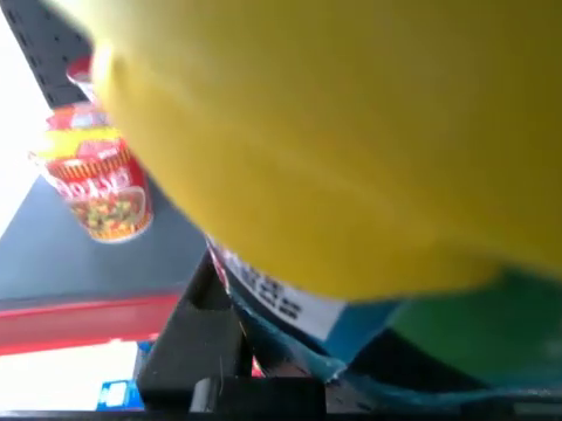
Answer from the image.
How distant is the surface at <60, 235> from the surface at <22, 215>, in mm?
About 56 mm
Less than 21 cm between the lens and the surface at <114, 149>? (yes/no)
No
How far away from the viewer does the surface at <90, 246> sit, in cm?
About 36.6 cm
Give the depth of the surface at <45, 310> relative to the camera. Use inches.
About 12.7 in
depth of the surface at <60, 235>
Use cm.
About 37.5 cm
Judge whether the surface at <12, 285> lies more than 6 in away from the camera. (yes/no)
Yes
